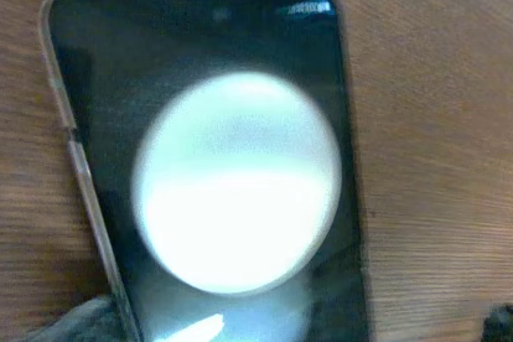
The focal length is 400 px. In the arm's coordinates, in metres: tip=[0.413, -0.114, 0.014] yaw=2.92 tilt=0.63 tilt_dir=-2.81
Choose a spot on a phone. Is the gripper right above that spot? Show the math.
Phone: at (196, 65)
Going straight down, the gripper lands at: (270, 292)
Offset right in the image ≈ -0.019 m
Offset up in the image ≈ 0.059 m
Image right, in the arm's axes = (cos(yaw), sin(yaw)) = (cos(2.92), sin(2.92)) = (-0.976, 0.220)
Image up, in the arm's axes = (-sin(yaw), cos(yaw)) = (-0.220, -0.976)
Move = offset right × image right + offset up × image up = -0.019 × (-0.976, 0.220) + 0.059 × (-0.220, -0.976) = (0.006, -0.062) m
New position = tip + move = (0.413, -0.114) + (0.006, -0.062) = (0.419, -0.176) m
Length of the move = √(0.006² + (-0.062)²) = 0.062 m
Lined up (within 0.02 m)? 0.062 ≥ 0.02, so no
